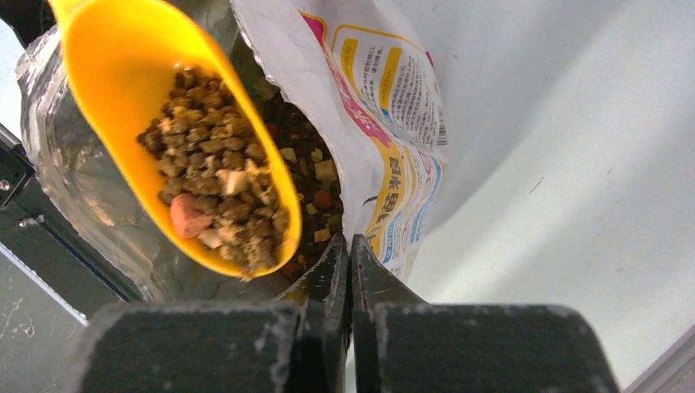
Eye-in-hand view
Operator: I want the one farther from the camera, pixel x=38, y=160 or pixel x=439, y=36.
Robot: Pixel x=439, y=36.
Operator: Depth to pixel x=443, y=65, please. [centimeters]
Robot: ~41.3 centimetres.
Operator: How far off is pixel x=586, y=23 from whoever took this picture (centimeters)?
Robot: ~39.5 centimetres.
Operator: Find the distance between pixel x=586, y=23 and pixel x=439, y=36. [centimeters]
Robot: ~16.4 centimetres.
Operator: From this vantage point, how far off is pixel x=585, y=182 (centimeters)?
Robot: ~40.6 centimetres.
Operator: how far pixel x=585, y=182 from pixel x=38, y=160
[centimeters]
Robot: ~48.8 centimetres.
